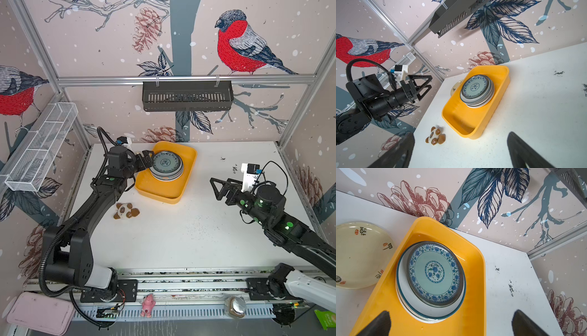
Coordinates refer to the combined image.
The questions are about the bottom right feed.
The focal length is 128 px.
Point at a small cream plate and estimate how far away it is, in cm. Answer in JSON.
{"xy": [352, 255], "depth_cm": 28.4}
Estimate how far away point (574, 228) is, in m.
0.647
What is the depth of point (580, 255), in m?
0.627
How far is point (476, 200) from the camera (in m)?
0.458
